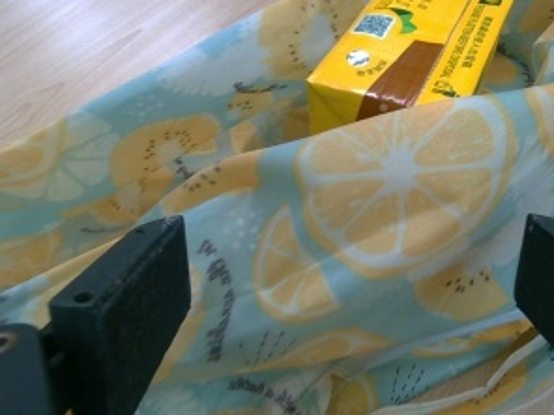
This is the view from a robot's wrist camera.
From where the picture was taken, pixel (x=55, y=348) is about 6.5cm away.
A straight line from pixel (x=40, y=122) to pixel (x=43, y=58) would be 7.0cm long.
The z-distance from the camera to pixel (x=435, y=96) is 9.6cm.
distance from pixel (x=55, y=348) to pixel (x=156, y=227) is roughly 3.3cm
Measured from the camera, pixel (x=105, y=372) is 6.5cm away.
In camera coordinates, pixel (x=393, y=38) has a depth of 10.9cm.
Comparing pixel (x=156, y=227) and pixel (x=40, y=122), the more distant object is pixel (x=40, y=122).
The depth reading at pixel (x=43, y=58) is 31.4cm.
